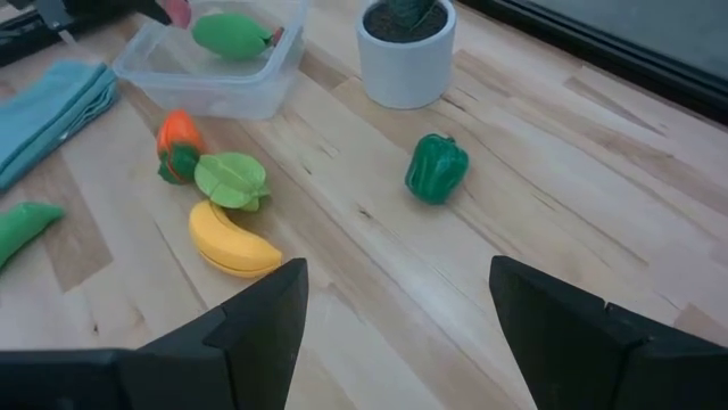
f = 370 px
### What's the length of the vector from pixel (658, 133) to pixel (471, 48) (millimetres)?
roughly 209 mm

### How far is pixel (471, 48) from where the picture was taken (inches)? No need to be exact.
roughly 17 in

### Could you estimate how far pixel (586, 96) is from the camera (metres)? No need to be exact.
roughly 0.37 m

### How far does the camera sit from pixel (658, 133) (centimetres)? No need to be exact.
roughly 34 cm

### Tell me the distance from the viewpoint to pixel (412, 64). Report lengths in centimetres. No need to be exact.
roughly 34 cm

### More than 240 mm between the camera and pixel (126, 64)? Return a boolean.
true

